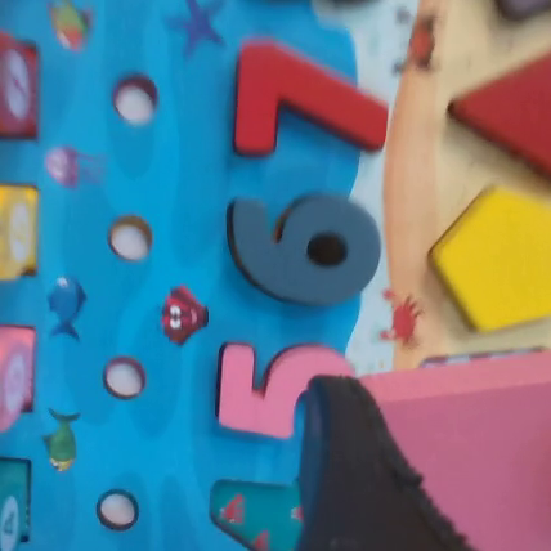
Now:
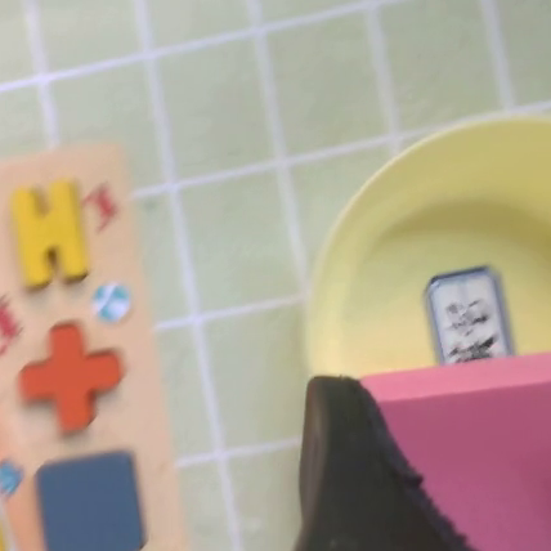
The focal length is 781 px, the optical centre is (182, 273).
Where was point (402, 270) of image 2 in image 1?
out of view
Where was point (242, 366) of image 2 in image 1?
out of view
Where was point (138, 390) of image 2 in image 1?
out of view
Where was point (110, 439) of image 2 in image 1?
out of view
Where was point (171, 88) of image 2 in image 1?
out of view
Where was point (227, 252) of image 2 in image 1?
out of view
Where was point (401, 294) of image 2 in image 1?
out of view
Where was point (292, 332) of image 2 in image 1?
out of view
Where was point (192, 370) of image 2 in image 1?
out of view
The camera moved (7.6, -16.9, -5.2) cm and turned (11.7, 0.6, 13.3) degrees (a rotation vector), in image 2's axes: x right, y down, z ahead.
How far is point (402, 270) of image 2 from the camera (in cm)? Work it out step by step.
Same point in image 1: out of view, so can't triangulate
Depth by eye: about 28.0 cm
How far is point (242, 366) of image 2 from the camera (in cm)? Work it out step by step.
Same point in image 1: out of view, so can't triangulate
Depth by eye: about 28.3 cm
